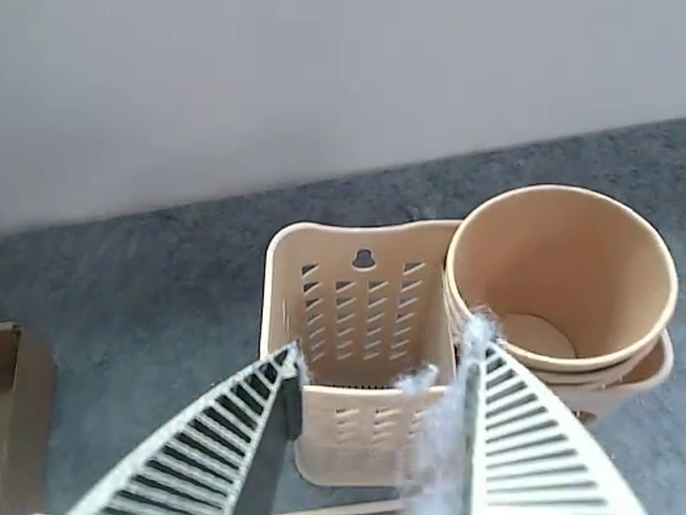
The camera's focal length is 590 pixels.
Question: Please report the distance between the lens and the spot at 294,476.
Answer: 34.2 cm.

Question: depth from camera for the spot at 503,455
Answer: 9.3 cm.

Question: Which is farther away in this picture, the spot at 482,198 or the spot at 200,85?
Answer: The spot at 482,198.

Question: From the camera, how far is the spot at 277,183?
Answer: 46.5 cm.

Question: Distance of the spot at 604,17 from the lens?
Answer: 40.4 cm.

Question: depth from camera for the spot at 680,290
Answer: 41.1 cm.

